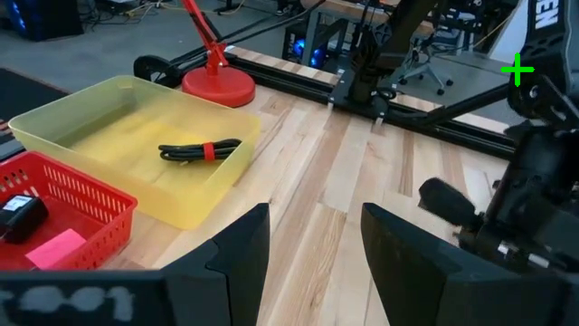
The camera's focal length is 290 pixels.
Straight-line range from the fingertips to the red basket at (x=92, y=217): 321 millimetres.
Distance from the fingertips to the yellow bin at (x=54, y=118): 430 millimetres.
